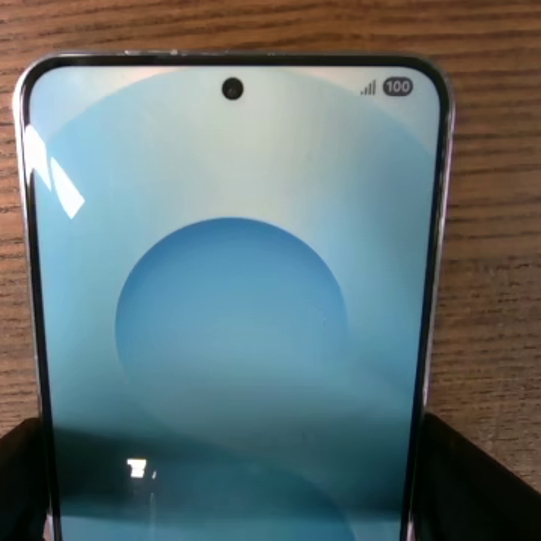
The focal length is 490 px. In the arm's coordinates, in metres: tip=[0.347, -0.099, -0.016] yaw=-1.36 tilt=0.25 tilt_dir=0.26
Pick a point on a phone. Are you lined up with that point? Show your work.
Phone: at (235, 173)
Going straight down, the gripper lands at: (226, 444)
Gap right in the picture: about 0.001 m
Gap up in the picture: about 0.052 m
Picture right, in the arm's axes = (cos(yaw), sin(yaw)) = (cos(-1.36), sin(-1.36)) = (0.209, -0.978)
Picture up, in the arm's axes = (-sin(yaw), cos(yaw)) = (0.978, 0.209)
Move = gap right * picture right + gap up * picture up = 0.001 * (0.209, -0.978) + 0.052 * (0.978, 0.209) = (0.051, 0.010) m
Target = tip + move = (0.347, -0.099) + (0.051, 0.010) = (0.398, -0.089) m
Length of the move = sqrt(0.051^2 + 0.010^2) = 0.052 m
Lined up (within 0.02 m)? 0.052 >= 0.02, so no
